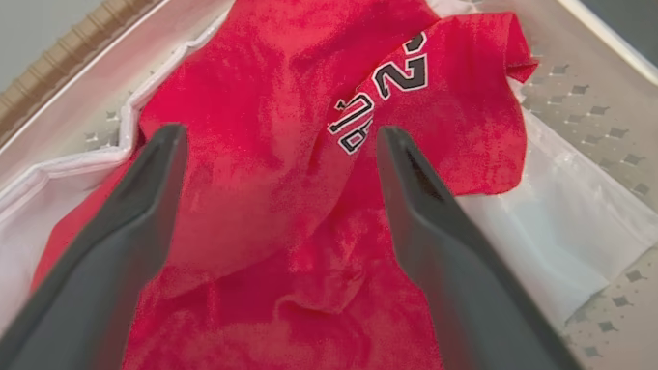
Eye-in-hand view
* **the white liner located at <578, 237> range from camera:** 24.0cm
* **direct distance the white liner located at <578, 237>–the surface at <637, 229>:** 2.4cm
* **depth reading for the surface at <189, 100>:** 17.3cm
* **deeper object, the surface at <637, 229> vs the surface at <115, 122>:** The surface at <637, 229>
